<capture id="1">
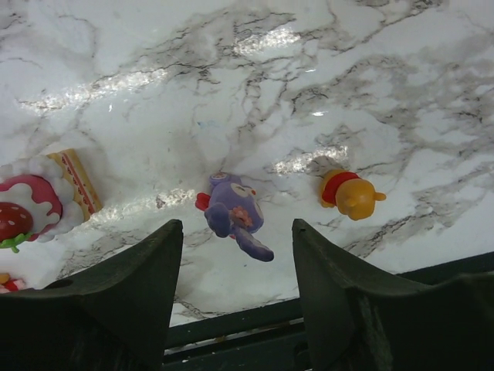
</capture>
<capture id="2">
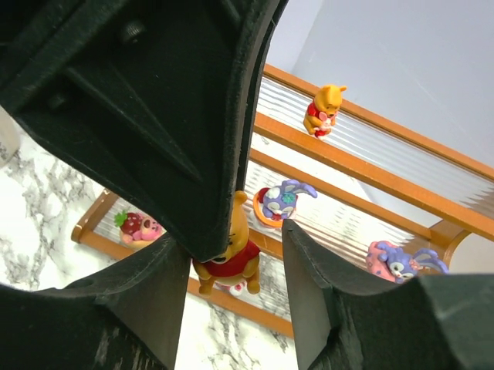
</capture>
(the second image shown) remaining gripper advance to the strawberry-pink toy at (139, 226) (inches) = 6.2
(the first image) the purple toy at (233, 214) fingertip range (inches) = 0.5
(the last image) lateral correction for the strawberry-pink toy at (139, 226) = left
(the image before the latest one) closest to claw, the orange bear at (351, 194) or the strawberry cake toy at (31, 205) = orange bear
